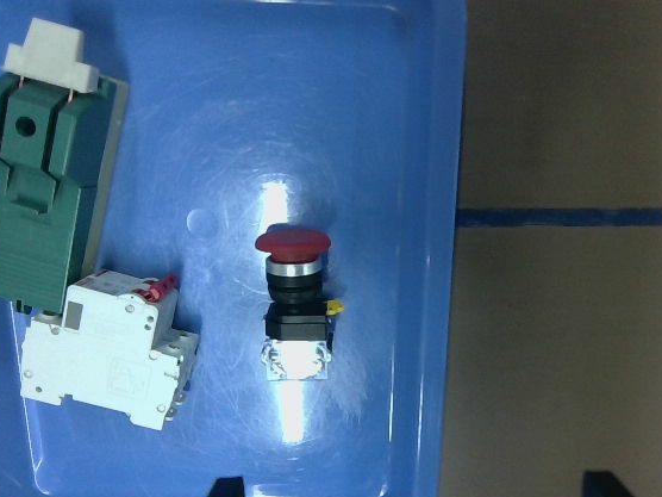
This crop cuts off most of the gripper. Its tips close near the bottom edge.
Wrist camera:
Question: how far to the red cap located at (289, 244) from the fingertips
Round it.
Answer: 14 centimeters

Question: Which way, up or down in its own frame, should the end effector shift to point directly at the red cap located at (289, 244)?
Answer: up

